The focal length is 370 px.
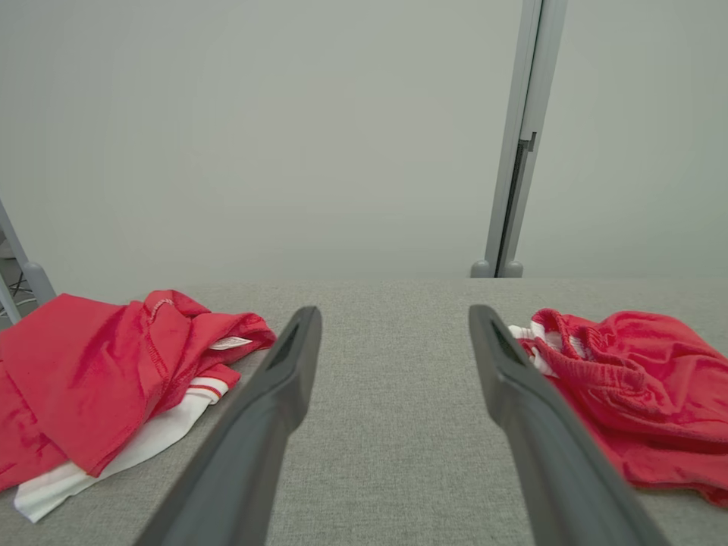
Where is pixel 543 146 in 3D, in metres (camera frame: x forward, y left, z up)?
(0.680, -0.338, 0.239)

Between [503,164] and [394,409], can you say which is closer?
[394,409]

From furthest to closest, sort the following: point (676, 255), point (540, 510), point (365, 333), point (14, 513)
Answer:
1. point (676, 255)
2. point (365, 333)
3. point (14, 513)
4. point (540, 510)

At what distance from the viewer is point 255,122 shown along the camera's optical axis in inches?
27.05

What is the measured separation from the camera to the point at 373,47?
0.62 metres

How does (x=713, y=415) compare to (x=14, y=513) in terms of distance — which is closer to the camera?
(x=713, y=415)

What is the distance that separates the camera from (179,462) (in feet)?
0.81

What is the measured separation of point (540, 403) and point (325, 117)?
0.69 meters

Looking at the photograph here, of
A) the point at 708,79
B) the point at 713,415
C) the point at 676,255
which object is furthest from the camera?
the point at 676,255

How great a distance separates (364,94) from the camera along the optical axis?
25.90 inches

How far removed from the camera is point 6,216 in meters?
0.77

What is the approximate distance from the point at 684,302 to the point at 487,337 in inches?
18.32

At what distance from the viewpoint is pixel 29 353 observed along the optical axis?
0.29 meters

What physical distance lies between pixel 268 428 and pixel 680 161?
0.91 metres

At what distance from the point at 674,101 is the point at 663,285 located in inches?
16.36

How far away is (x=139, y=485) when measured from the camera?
9.31 inches

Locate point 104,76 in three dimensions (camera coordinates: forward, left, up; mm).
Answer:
(657, 427, 324)

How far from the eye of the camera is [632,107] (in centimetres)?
63.4

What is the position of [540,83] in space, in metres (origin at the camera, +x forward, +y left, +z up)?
(0.636, -0.309, 0.333)

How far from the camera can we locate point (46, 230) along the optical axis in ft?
2.58

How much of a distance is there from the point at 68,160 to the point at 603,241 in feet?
3.47

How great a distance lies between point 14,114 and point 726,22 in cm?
123.3

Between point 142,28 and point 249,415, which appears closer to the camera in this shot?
point 249,415
